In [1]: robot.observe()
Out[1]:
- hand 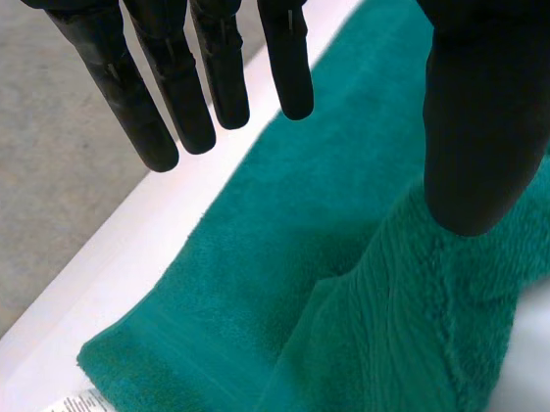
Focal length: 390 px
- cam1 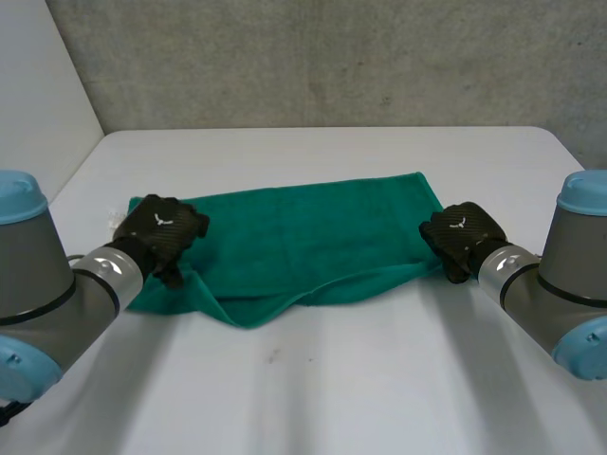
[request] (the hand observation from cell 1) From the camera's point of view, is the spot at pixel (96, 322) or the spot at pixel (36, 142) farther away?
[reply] the spot at pixel (36, 142)
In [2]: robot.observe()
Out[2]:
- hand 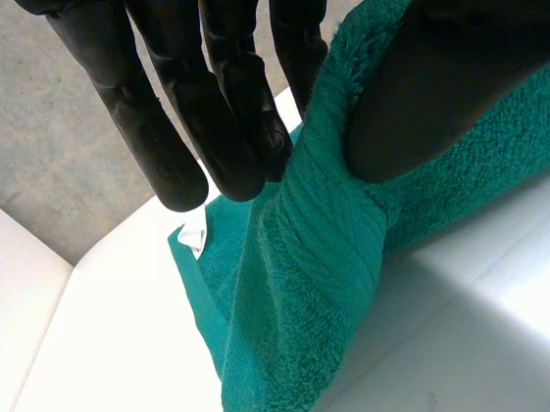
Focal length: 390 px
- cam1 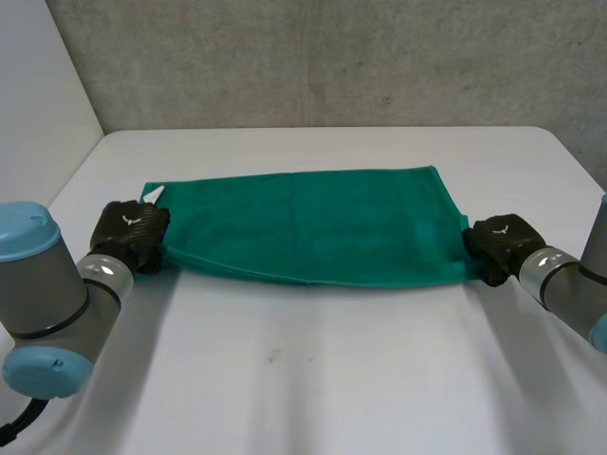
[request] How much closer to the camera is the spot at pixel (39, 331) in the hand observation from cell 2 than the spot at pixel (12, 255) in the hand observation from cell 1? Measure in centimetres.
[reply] 10.4 cm
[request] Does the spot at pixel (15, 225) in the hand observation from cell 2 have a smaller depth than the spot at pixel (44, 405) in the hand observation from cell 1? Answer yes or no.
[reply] no
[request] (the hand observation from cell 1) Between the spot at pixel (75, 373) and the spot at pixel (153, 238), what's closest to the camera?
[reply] the spot at pixel (75, 373)
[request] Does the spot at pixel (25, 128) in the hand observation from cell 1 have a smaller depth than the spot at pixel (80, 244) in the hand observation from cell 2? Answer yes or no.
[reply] yes
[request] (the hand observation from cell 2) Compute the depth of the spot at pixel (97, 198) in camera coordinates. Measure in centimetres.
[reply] 63.1 cm
